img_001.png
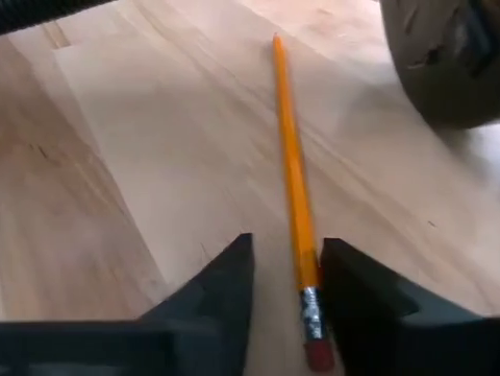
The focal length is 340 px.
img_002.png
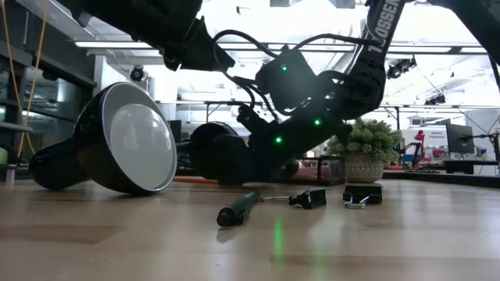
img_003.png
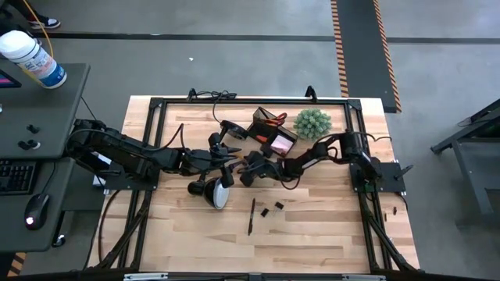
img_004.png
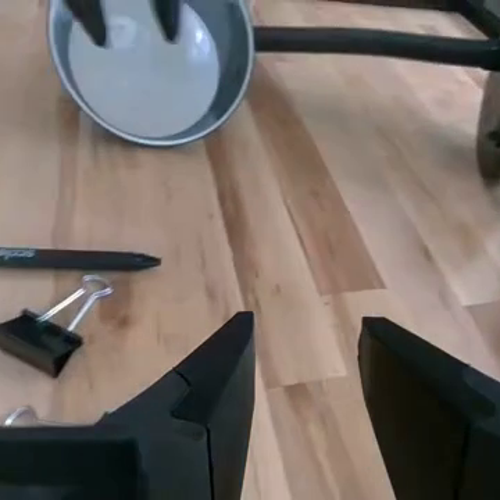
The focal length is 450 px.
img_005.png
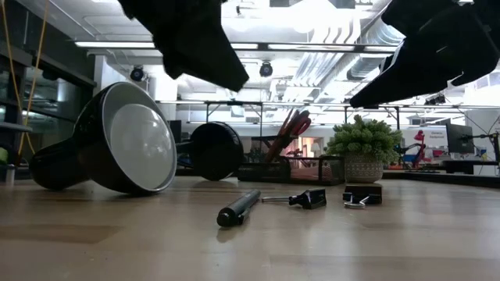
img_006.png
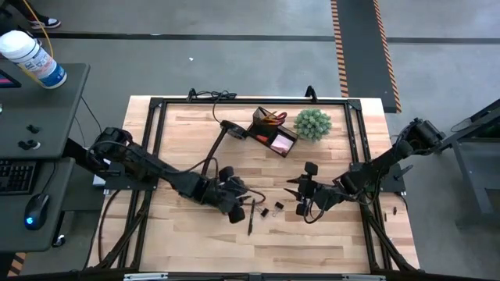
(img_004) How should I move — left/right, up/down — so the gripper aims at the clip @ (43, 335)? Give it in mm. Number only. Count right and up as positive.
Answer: [-112, -51]
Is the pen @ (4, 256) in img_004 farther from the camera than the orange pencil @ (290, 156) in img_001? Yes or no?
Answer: yes
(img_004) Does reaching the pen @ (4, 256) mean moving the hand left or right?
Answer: left
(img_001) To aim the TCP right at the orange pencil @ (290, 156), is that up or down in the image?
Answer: up
